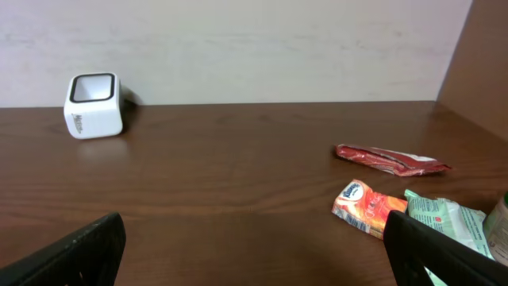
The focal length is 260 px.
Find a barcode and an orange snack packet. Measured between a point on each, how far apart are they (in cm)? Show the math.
Barcode: pixel (353, 222), depth ≈ 30.7 cm
Orange snack packet: pixel (362, 206), depth ≈ 30.6 cm
Difference across the image ≈ 2.2 cm
Depth difference = 30.7 - 30.6 = 0.1 cm
Total distance = √(difference across the image² + depth difference²) = √(2.2² + 0.1²) = 2.2 cm
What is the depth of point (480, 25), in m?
0.541
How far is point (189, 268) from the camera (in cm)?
26.1
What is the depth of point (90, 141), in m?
0.464
